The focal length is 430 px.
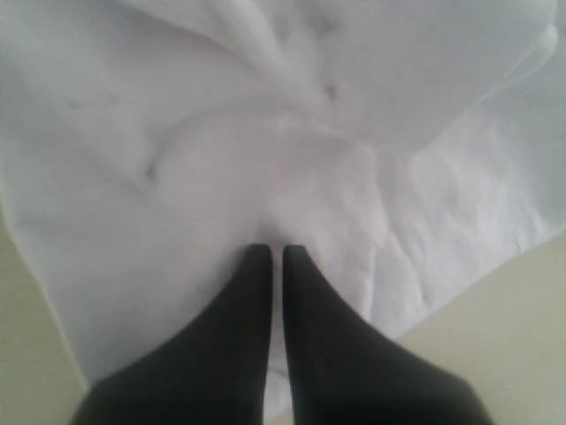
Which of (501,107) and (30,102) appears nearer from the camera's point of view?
(30,102)

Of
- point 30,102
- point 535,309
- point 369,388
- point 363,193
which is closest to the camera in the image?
point 369,388

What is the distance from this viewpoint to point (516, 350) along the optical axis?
0.697 ft

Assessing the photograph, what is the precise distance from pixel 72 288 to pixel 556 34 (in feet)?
0.61

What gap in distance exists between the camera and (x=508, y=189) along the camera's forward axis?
0.17 m

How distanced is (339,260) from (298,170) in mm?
34

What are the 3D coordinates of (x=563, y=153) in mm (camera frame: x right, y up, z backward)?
(117, 16, -182)

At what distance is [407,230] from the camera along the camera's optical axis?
0.505 ft

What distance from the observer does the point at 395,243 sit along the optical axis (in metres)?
0.15

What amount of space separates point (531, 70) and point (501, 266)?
8.3cm

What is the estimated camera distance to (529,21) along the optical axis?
0.15 metres

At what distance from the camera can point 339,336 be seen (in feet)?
0.26

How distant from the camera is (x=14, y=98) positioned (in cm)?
10.8

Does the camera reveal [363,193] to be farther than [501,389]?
No

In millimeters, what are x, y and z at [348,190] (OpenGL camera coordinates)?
(22, 1, -142)

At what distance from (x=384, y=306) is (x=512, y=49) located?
0.10m

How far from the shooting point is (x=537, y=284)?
0.20 m
